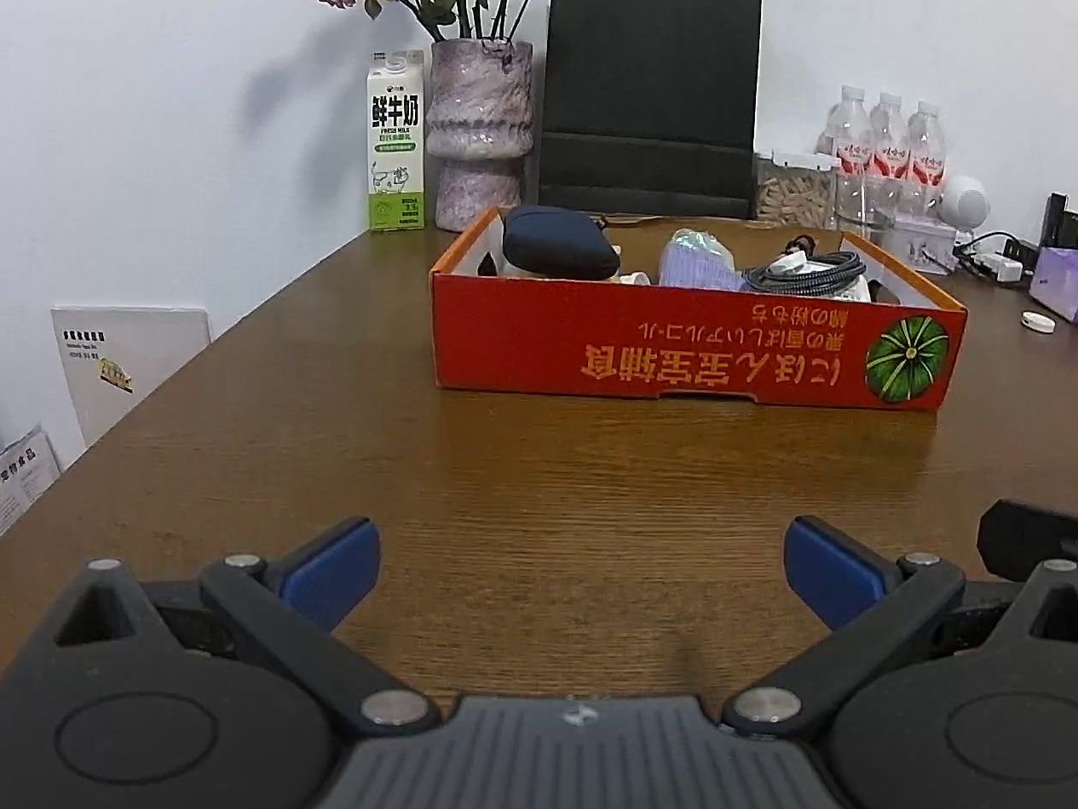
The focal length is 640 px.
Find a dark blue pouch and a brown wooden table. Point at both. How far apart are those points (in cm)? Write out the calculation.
Dark blue pouch: pixel (559, 244), depth ~ 39.0 cm
Brown wooden table: pixel (504, 518), depth ~ 27.7 cm
Difference across the image ~ 14.5 cm
Depth difference = 39.0 - 27.7 = 11.3 cm
Distance = sqrt(difference across the image**2 + depth difference**2) = sqrt(14.5**2 + 11.3**2) = 18.4 cm
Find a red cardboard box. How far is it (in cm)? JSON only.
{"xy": [691, 348], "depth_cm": 36.7}
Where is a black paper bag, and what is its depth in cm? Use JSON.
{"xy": [653, 92], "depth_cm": 71.7}
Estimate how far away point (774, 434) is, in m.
0.354
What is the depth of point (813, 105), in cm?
81.3
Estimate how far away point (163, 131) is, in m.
0.842
